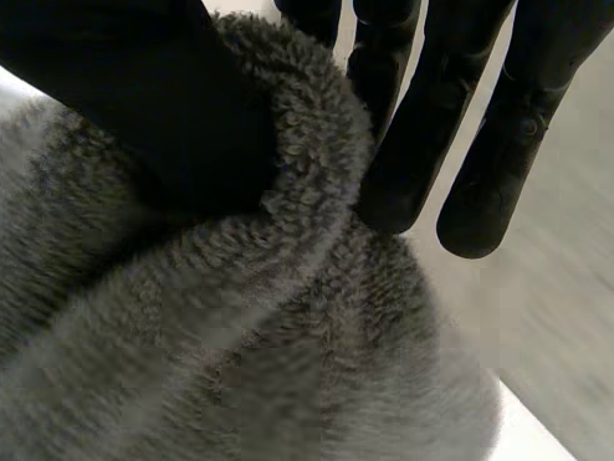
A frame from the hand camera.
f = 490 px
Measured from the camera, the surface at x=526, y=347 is 23 inches away.
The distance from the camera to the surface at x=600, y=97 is 22 inches.
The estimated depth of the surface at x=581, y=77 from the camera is 23 inches.
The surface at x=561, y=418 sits 22 inches from the camera.
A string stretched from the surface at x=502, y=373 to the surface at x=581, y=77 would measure 15 inches.
